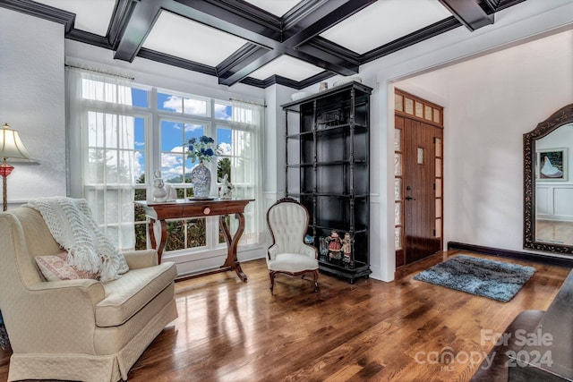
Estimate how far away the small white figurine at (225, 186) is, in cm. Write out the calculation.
Edge pixels: (227, 173), (222, 199)
Actual size ≈ 33.4 cm
Size in pixels = sqrt((227 - 222)^2 + (199 - 173)^2) = 26 px
Focal length ≈ 280 px
Distance = focal length * actual size / size in pixels = 280 * 33.4 / 26 = 359.7 cm
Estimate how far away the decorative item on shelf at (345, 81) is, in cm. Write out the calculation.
Edge pixels: (332, 83), (361, 79)
Actual size ≈ 36.1 cm
Size in pixels = sqrt((361 - 332)^2 + (83 - 79)^2) = 29 px
Distance = focal length * actual size / size in pixels = 280 * 36.1 / 29 = 348.6 cm
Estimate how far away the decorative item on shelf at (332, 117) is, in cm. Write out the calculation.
Edge pixels: (316, 122), (344, 115)
Actual size ≈ 39.8 cm
Size in pixels = sqrt((344 - 316)^2 + (122 - 115)^2) = 29 px
Distance = focal length * actual size / size in pixels = 280 * 39.8 / 29 = 384.3 cm
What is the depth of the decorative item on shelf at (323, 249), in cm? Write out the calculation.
Edge pixels: (323, 236), (323, 260)
Actual size ≈ 33.0 cm
Size in pixels = 260 - 236 = 24 px
Distance = focal length * actual size / size in pixels = 280 * 33.0 / 24 = 385.0 cm
